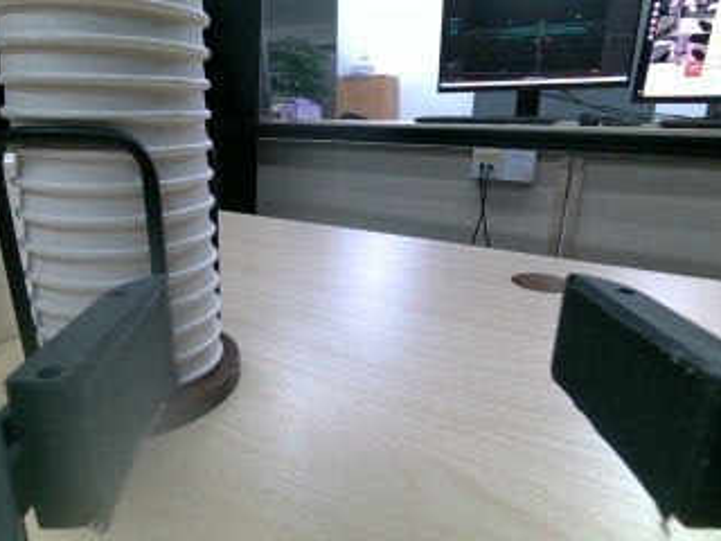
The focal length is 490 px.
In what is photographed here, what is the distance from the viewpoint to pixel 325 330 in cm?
31.8

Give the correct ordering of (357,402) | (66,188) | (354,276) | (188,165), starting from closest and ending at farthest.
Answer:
(66,188), (188,165), (357,402), (354,276)

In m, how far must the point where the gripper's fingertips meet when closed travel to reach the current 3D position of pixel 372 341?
0.197

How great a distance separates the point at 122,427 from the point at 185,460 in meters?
0.135

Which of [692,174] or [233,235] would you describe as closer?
[233,235]

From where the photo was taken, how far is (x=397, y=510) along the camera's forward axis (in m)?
0.175

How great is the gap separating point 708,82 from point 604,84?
253 mm

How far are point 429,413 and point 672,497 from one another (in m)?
0.162

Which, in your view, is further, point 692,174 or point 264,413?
point 692,174

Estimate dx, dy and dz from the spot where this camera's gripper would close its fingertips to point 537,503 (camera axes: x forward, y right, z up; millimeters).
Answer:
(70, 64, -78)

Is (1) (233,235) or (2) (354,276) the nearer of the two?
(2) (354,276)

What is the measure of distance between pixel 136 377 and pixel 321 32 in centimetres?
513.6

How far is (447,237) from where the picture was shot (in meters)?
1.542

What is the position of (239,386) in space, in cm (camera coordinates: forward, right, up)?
(24.9, -6.3, -6.0)

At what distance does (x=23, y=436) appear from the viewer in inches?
2.36

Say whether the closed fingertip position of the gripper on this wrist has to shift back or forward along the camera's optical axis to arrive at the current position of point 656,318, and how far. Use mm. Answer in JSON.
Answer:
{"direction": "back", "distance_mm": 29}

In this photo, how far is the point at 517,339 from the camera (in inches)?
12.44

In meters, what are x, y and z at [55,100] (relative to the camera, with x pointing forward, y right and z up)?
(0.173, -0.114, 0.063)

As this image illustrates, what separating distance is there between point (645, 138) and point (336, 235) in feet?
3.163

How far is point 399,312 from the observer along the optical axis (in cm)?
35.3

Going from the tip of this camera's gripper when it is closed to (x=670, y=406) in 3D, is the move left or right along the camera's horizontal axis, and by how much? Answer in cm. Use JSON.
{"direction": "right", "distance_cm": 4.6}

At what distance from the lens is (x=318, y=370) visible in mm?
267

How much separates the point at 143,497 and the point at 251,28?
54.66 inches

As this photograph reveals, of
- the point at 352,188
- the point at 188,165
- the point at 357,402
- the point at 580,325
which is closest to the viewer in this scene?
the point at 580,325

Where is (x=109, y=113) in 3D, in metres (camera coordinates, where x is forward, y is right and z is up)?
(0.176, -0.095, 0.059)

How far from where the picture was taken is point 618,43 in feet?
4.886

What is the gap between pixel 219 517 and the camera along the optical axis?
168 mm
